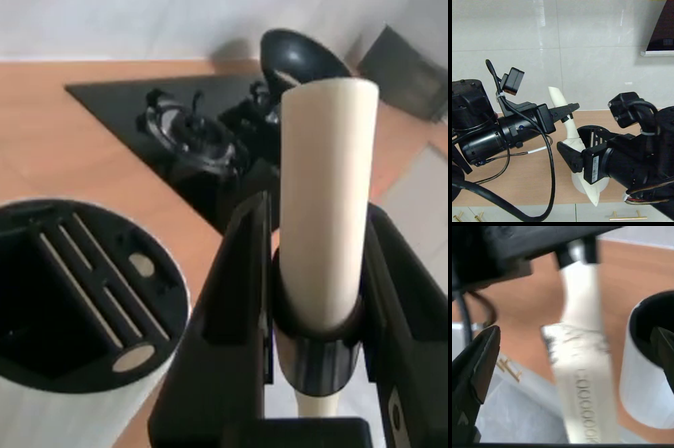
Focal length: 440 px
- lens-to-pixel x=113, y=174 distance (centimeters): 67.2
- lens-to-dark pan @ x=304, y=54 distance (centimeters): 109.8
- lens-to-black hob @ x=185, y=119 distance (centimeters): 76.4
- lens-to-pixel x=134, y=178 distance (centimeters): 68.9
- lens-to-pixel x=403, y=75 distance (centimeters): 163.9
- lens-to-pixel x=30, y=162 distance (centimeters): 60.6
